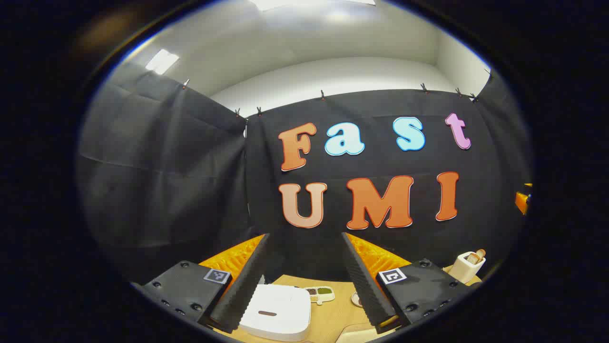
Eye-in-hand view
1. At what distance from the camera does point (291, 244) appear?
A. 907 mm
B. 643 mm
A.
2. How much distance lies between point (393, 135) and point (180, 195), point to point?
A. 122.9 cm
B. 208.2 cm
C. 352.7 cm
A.
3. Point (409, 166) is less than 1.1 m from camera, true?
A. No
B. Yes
B.
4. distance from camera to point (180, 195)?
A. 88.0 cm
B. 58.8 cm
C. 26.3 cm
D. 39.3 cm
B.
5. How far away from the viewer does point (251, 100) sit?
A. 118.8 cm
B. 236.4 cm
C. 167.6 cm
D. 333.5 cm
C.
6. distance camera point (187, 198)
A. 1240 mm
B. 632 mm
B.
